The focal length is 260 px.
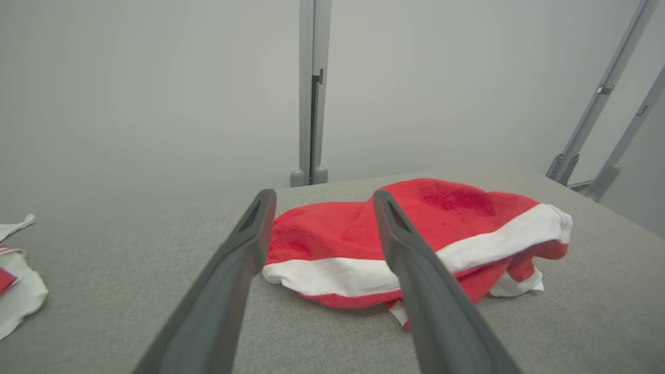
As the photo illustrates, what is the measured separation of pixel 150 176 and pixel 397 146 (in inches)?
25.98

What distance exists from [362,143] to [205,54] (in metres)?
0.436

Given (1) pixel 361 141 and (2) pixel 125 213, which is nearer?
(2) pixel 125 213

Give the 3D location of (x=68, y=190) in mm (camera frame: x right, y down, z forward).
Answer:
(-605, 27, 554)

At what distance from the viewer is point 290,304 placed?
228 mm

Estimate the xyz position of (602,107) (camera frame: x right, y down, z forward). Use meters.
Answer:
(0.981, -0.261, 0.852)

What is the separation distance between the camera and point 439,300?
61 millimetres

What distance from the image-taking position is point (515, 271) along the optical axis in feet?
0.703

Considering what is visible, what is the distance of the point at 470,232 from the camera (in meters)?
0.235

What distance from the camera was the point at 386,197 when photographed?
9.8 cm

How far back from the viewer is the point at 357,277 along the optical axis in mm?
203

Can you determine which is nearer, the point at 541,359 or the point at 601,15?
the point at 541,359

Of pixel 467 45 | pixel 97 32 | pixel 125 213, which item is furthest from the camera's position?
pixel 467 45

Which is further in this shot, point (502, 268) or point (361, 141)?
point (361, 141)

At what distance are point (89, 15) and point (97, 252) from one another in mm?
435

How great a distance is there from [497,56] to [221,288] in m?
0.880

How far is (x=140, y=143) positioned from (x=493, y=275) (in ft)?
2.218

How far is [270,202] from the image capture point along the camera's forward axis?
9.3 centimetres

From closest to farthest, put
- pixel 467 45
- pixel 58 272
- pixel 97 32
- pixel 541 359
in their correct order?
pixel 541 359 < pixel 58 272 < pixel 97 32 < pixel 467 45

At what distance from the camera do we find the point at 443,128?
0.770 m

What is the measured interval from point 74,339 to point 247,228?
237 mm

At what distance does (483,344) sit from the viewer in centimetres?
5.2

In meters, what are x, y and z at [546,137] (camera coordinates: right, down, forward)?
(0.812, -0.156, 0.917)
